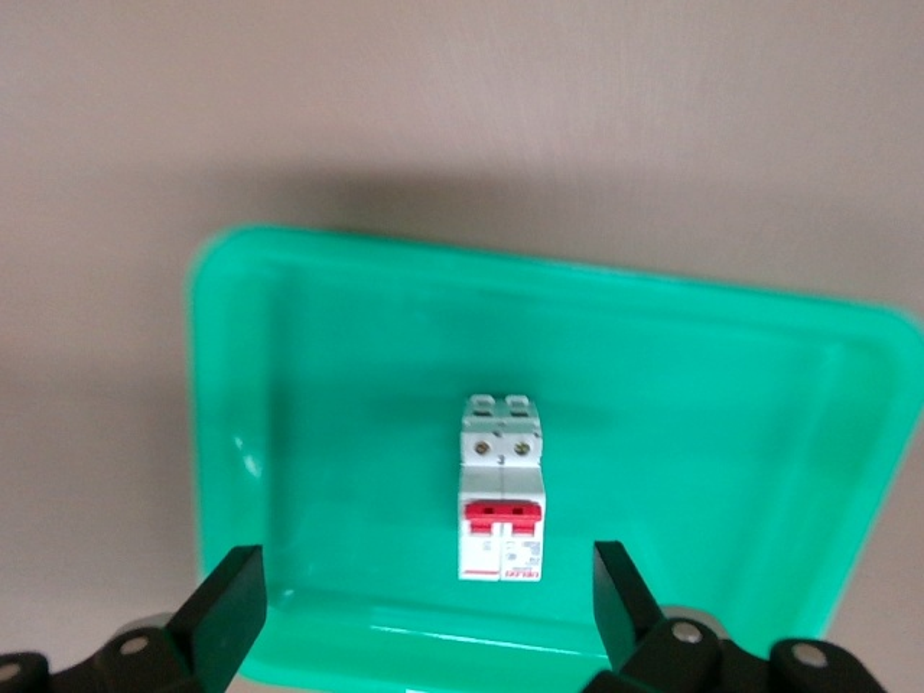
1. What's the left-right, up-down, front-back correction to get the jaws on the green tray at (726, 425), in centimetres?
right 14.4 / up 0.7 / forward 11.8
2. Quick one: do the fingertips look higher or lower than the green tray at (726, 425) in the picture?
lower
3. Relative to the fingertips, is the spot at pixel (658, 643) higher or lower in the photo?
lower
